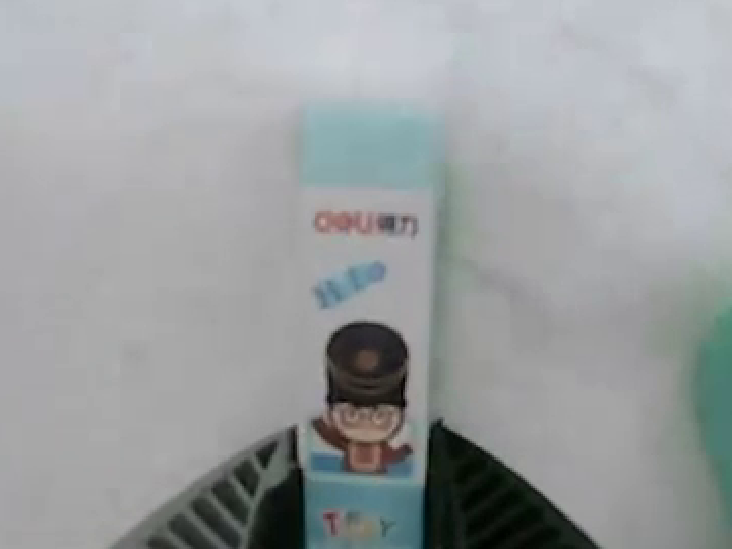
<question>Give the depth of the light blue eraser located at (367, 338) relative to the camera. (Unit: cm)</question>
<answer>Maybe 12 cm.</answer>
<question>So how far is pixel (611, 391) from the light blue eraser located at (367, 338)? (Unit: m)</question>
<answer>It comes to 0.05 m.</answer>
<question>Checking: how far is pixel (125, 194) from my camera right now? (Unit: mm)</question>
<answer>155 mm or so.</answer>
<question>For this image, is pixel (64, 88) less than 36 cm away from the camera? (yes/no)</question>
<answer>Yes.</answer>
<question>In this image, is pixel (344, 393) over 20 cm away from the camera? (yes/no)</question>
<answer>No.</answer>
